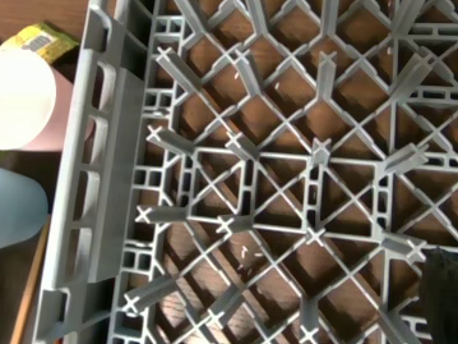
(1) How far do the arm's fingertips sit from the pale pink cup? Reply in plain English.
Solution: Measured from the fingertips, the pale pink cup is 261 mm away.
